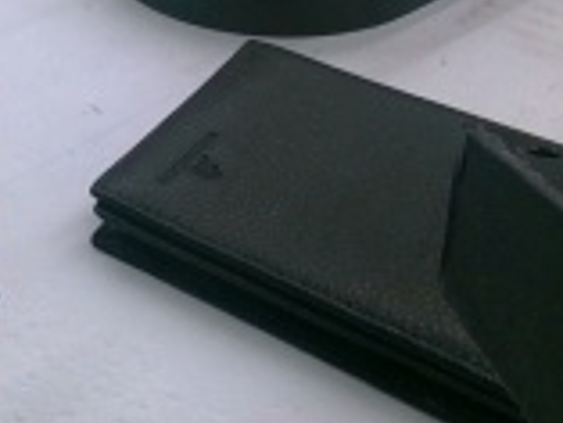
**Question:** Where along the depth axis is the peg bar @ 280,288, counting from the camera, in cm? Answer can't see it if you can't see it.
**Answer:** can't see it

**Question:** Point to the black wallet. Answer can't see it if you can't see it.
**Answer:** 324,213

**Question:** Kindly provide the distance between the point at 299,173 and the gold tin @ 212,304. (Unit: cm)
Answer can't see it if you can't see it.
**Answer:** can't see it

